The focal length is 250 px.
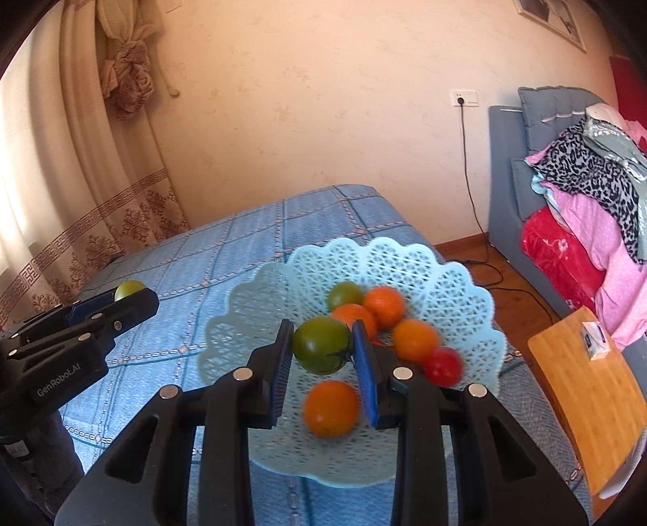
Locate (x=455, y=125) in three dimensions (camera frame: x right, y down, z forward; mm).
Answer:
(690, -718, 990)

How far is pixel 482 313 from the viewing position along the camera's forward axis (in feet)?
0.50

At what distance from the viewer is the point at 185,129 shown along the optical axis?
91.5 centimetres

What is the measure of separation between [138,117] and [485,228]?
2031mm

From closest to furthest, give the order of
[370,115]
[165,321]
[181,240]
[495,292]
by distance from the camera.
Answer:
[165,321]
[181,240]
[370,115]
[495,292]

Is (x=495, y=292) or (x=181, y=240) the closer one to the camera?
(x=181, y=240)

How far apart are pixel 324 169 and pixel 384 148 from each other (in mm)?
306

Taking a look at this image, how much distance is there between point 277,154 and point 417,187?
2.361 ft

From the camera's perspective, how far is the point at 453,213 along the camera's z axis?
1271 millimetres

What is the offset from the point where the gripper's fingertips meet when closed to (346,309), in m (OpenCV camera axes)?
(0.019, -0.002, 0.063)

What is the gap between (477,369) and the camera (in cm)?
12.7

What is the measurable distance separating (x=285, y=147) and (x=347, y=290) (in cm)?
100.6

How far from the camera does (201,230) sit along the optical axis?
1.864ft

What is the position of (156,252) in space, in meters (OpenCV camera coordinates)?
(-0.416, -0.033, 0.529)

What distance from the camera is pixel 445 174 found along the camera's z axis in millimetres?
1139

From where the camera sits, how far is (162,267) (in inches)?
17.49

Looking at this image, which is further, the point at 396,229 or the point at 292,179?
the point at 292,179

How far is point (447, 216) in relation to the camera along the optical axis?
1.28 m

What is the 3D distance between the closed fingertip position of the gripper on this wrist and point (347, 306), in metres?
0.07

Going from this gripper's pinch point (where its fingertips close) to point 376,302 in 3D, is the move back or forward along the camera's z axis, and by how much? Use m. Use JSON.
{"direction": "forward", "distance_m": 0.073}

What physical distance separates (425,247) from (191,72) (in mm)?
1239

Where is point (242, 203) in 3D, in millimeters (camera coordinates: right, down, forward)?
(-389, -307, 1157)

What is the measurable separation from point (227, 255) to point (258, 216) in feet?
0.50

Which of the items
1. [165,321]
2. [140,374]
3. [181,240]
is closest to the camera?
[140,374]

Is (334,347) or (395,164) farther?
(395,164)

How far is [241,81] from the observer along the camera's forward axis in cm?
83.5

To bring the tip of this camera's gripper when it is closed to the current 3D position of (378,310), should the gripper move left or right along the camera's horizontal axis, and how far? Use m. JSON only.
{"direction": "right", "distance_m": 0.046}
